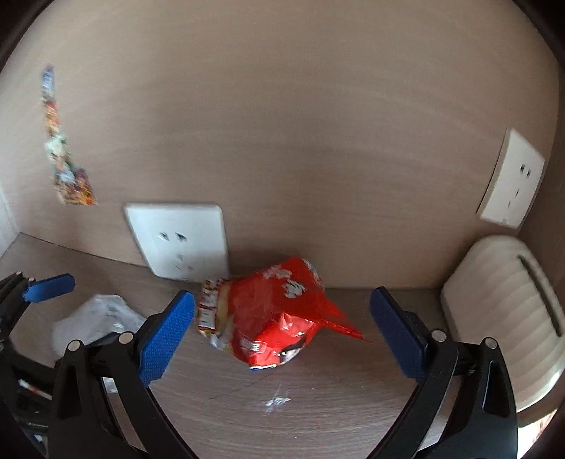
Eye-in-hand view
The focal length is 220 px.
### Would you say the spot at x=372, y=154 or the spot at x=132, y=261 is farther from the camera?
the spot at x=132, y=261

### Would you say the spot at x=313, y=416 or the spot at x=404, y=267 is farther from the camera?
the spot at x=404, y=267

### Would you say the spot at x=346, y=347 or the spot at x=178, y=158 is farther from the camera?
the spot at x=346, y=347

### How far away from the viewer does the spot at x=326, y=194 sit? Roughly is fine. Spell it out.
one hundred thirty-six millimetres

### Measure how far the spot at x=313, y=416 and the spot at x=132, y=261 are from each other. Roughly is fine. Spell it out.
two hundred twenty-four millimetres

